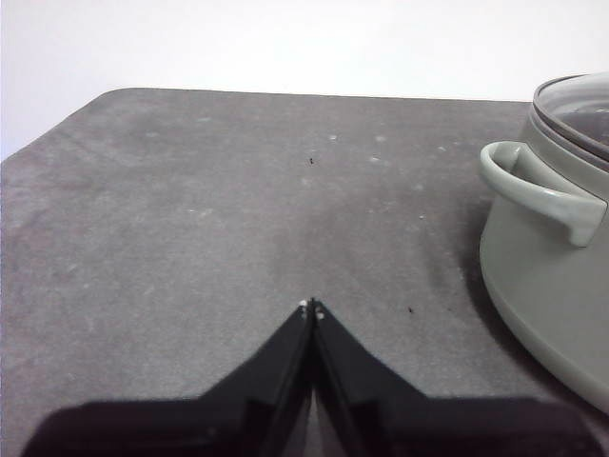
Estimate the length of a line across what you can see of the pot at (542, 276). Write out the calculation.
Actual size: about 18.0 cm
Edge pixels: (544, 83), (544, 367)
Apparent size = 367 - 83 = 284 px
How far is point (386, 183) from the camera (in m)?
0.471
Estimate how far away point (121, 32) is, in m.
0.675
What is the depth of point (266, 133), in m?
0.582
